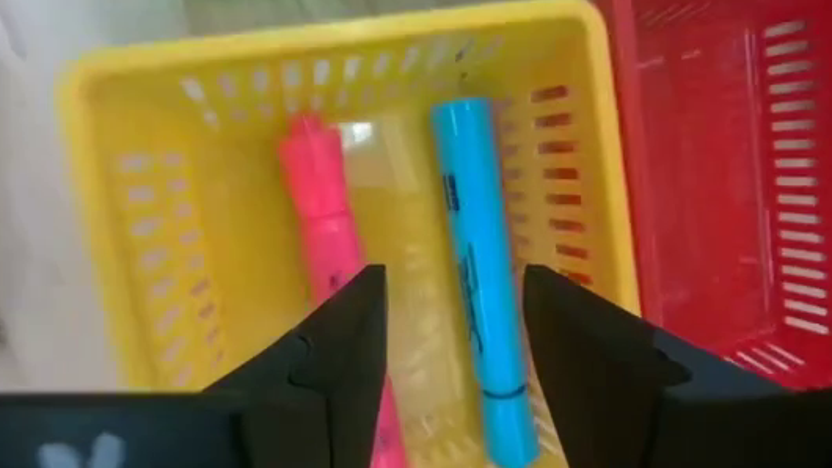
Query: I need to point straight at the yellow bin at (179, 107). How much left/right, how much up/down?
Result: 6.2 centimetres to the left / 3.4 centimetres up
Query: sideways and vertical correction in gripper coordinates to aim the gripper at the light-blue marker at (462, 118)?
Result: 0.5 centimetres to the right / 2.5 centimetres up
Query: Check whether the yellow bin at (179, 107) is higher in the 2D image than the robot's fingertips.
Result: yes
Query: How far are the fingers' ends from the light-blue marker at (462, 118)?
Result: 5.5 centimetres
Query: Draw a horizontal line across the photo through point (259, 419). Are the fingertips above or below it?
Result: above
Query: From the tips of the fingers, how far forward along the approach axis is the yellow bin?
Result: 2.0 centimetres
